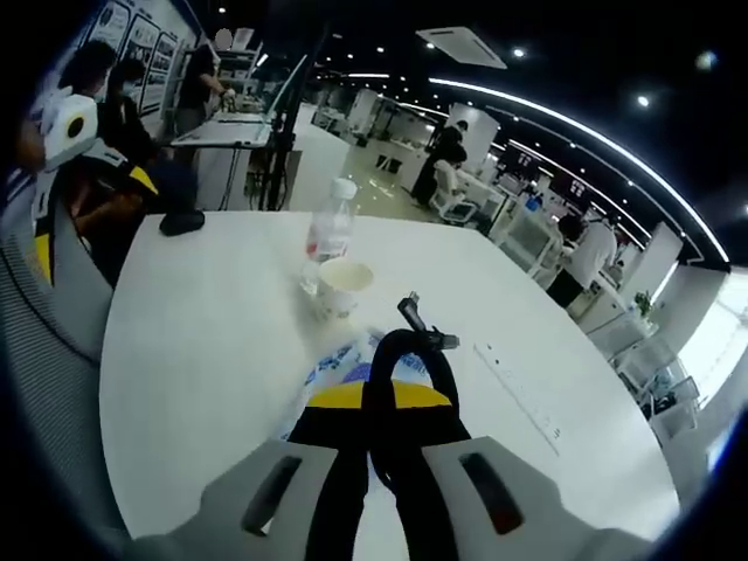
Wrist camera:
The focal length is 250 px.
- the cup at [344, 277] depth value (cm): 31
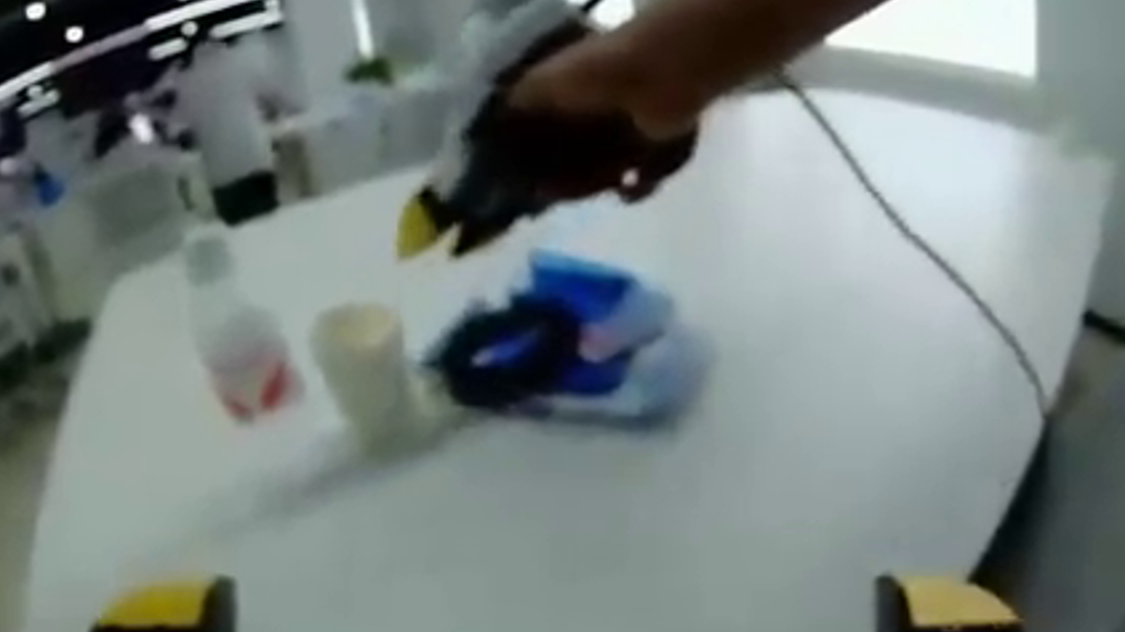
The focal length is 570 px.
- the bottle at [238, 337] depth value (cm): 30
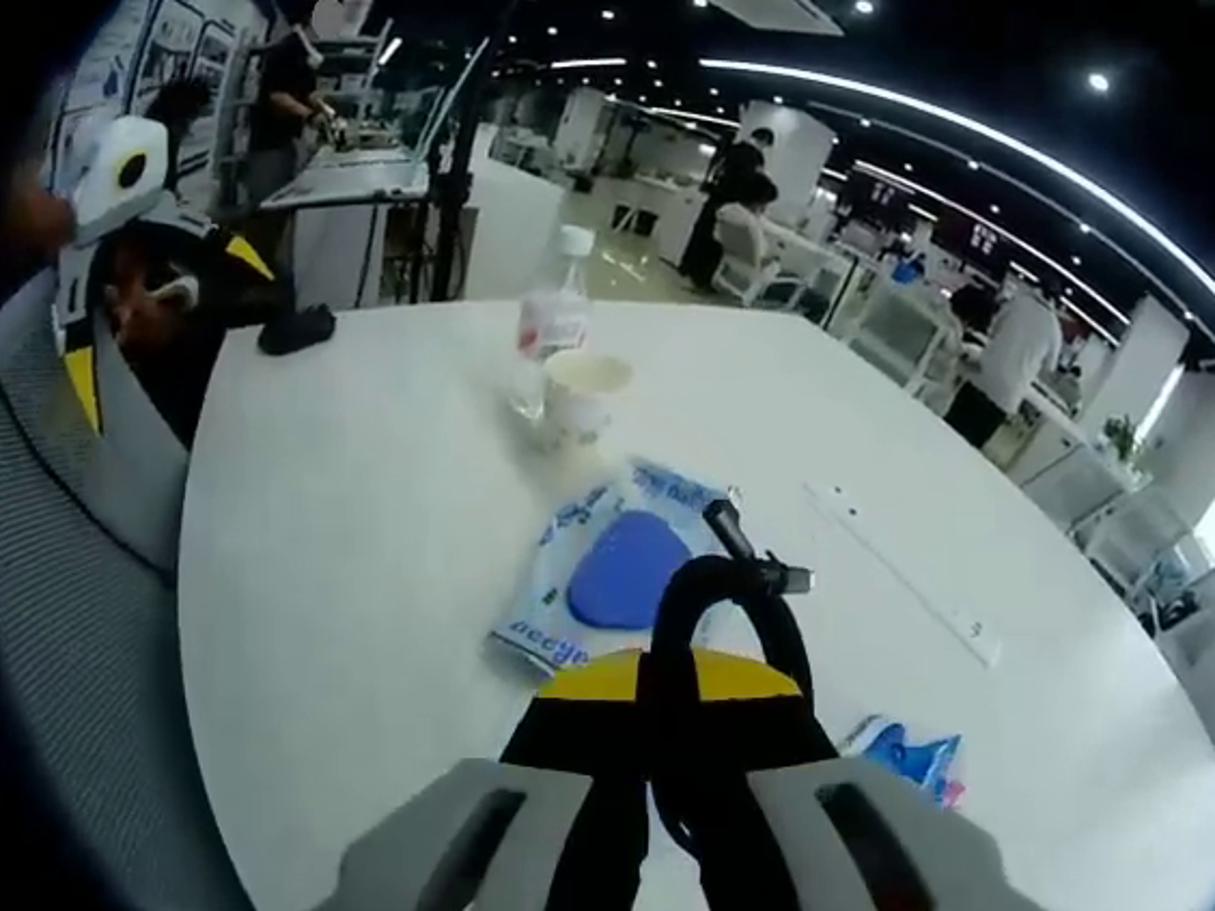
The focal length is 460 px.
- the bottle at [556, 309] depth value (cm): 36
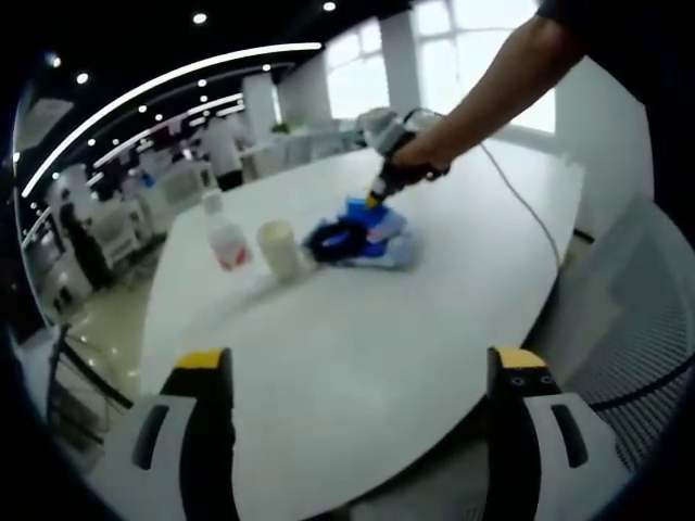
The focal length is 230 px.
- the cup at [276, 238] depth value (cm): 33
